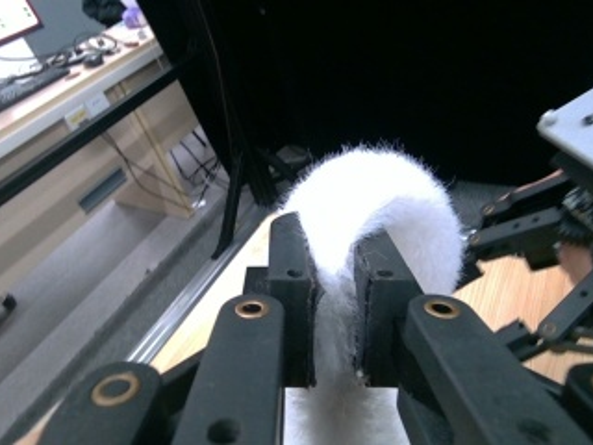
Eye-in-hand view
In camera coordinates, the keyboard at pixel x=13, y=88 has a depth of 142 cm.
The real-world distance between the side desk at pixel x=0, y=119 and the keyboard at pixel x=13, y=88 is approximately 28 cm.
In camera coordinates, the side desk at pixel x=0, y=119 has a depth of 123 cm.
The distance from the camera to point x=152, y=86 comes out to 120 cm.
The depth of point x=188, y=75 is 135 cm.
The direct distance between point x=152, y=86 and point x=45, y=384 works out to 107 cm.
